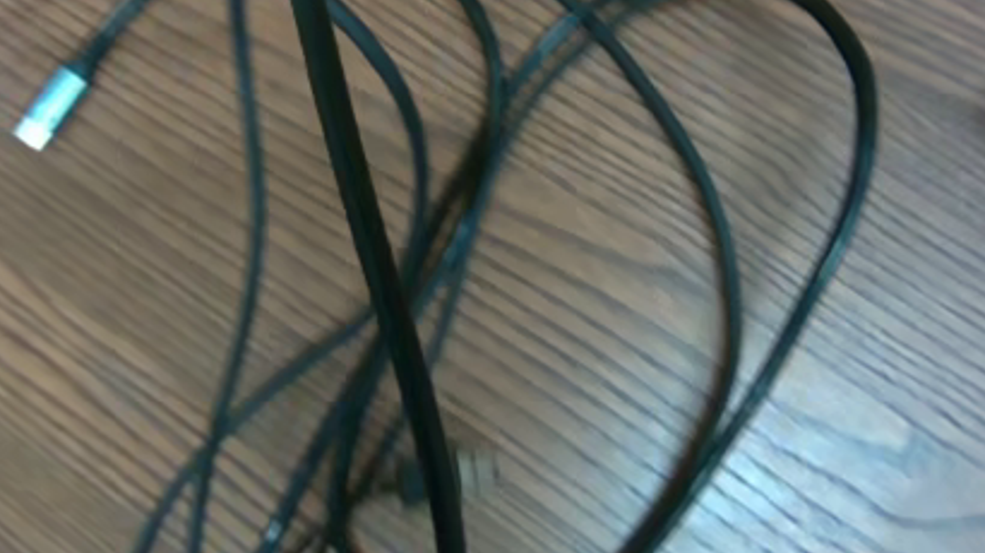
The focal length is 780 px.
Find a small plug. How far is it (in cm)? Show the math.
Position in the image: (56, 99)
Edge pixels: (25, 143), (79, 69)
Apparent size = sqrt((79 - 25)**2 + (143 - 69)**2) = 92 px
Actual size ~ 3.1 cm
Depth = focal length * actual size / apparent size = 780 * 3.1 / 92 = 26.3 cm
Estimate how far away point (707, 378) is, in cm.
23.7
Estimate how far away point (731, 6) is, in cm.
23.8
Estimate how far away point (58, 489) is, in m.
0.26
